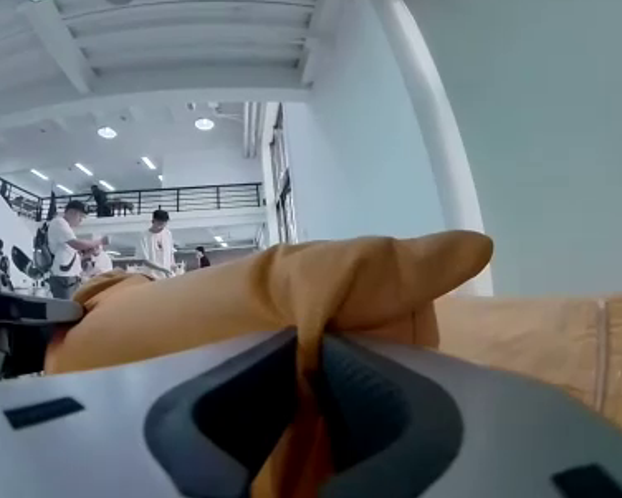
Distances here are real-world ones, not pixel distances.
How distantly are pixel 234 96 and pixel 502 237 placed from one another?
83.19 inches

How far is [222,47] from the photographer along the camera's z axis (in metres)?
1.50

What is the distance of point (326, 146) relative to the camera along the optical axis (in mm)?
1752

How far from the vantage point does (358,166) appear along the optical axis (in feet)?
4.36

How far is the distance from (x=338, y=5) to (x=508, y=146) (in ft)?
4.42

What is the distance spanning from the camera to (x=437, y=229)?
819 mm

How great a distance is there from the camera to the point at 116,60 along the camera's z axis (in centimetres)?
131.4

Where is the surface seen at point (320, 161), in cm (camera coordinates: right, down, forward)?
(7.7, -71.2, 193.3)

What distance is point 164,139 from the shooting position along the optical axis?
14.971 ft

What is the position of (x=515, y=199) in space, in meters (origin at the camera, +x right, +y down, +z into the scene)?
(0.682, -0.139, 0.684)

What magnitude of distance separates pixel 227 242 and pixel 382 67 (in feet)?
15.79

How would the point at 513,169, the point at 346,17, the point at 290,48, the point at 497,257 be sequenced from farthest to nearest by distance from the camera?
1. the point at 290,48
2. the point at 346,17
3. the point at 497,257
4. the point at 513,169

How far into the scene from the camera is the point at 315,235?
91.73 inches

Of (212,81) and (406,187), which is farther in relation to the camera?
(212,81)

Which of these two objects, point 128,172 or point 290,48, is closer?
point 290,48

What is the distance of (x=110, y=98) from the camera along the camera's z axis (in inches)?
57.23

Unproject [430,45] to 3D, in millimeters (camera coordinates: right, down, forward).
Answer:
(553, -886, 820)

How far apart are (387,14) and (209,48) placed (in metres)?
1.43

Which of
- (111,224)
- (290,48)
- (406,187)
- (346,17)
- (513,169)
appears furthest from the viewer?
(111,224)

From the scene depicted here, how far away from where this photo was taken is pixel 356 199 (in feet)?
4.60

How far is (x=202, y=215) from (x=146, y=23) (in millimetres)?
4007

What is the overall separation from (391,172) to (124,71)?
226.4 centimetres

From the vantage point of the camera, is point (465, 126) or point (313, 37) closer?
point (465, 126)
